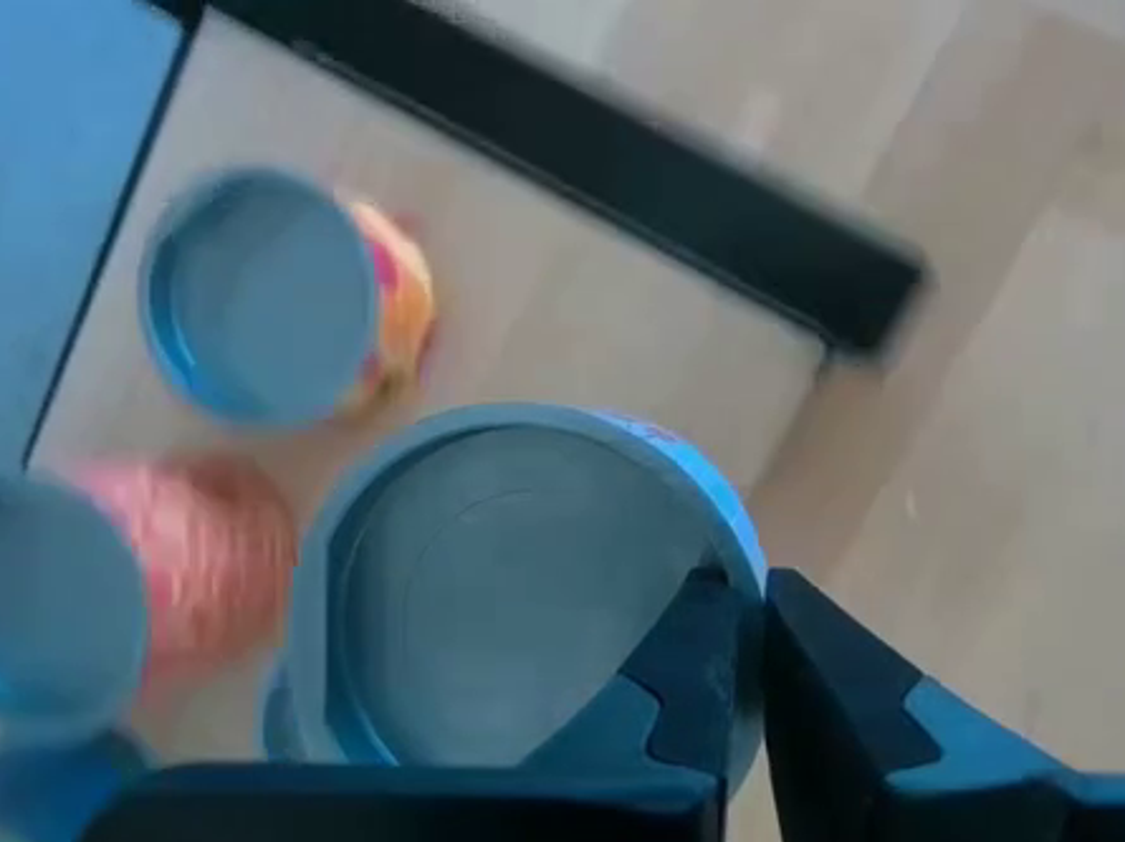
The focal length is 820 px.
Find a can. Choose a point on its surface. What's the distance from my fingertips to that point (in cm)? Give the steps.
Where the fingertips would meet: at (740, 606), depth ≈ 11.0 cm
Can: at (284, 274), depth ≈ 19.5 cm
Forward = object depth − fingertip depth = 19.5 − 11.0 = 8.5 cm
Right of the fingertips ≈ -10.1 cm
Down from the fingertips ≈ -6.4 cm
Total distance = √(forward² + right² + down²) = √(8.5² + (-10.1)² + (-6.4)²) = 14.7 cm
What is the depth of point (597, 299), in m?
0.216
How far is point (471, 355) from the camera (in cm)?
22.3
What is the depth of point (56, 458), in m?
0.247
